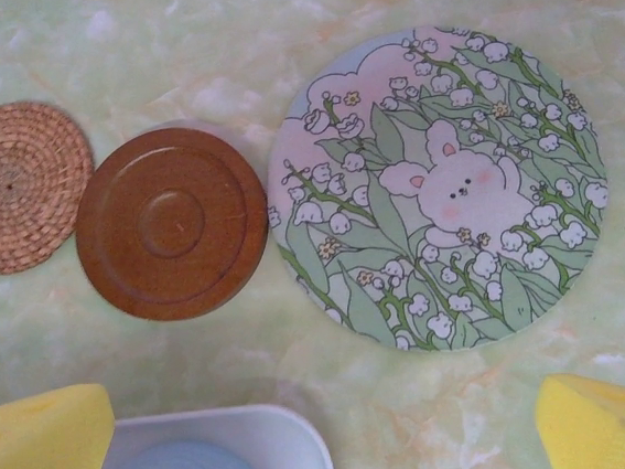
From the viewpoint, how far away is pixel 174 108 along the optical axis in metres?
0.260

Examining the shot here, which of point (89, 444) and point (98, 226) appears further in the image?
point (98, 226)

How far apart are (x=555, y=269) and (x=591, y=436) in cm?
16.0

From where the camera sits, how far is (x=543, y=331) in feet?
0.705

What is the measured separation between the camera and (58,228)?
0.822ft

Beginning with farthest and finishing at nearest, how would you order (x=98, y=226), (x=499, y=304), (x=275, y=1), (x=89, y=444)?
(x=275, y=1)
(x=98, y=226)
(x=499, y=304)
(x=89, y=444)

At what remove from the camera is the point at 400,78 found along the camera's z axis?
24.3cm

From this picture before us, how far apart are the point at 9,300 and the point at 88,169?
0.296 feet

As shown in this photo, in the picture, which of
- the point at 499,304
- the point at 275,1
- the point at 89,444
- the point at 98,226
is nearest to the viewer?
the point at 89,444

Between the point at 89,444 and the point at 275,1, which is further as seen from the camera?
the point at 275,1

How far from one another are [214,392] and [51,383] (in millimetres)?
95

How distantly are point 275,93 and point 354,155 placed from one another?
0.203ft

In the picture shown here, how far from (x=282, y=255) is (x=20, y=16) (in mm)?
244

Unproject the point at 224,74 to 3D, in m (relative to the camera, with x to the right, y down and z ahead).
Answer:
(-0.054, -0.097, 0.260)

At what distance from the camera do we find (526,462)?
20.6cm

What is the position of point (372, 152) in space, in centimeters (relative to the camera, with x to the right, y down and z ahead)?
(3.3, -4.5, 23.8)

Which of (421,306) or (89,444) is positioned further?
(421,306)

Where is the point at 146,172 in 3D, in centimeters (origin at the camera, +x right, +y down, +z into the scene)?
(-9.5, -3.5, 24.5)

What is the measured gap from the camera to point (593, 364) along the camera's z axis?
0.210m

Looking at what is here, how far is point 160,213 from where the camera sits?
0.795ft

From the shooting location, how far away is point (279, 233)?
23.7cm

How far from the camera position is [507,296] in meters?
0.217

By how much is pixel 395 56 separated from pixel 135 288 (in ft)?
0.644
